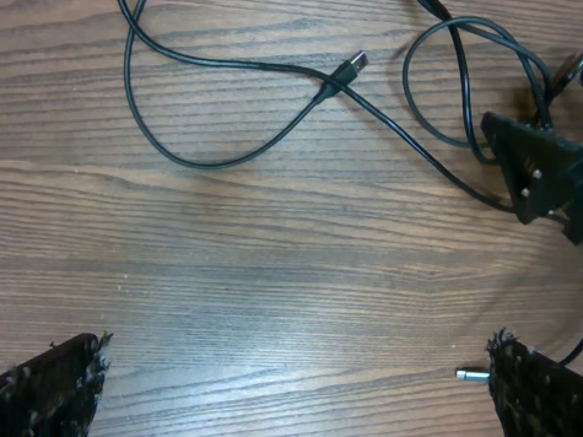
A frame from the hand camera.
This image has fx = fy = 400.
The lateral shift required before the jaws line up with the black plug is 1.3 inches to the right.
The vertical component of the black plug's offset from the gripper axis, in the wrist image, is 1.4 inches up.
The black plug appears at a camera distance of 11.9 inches.
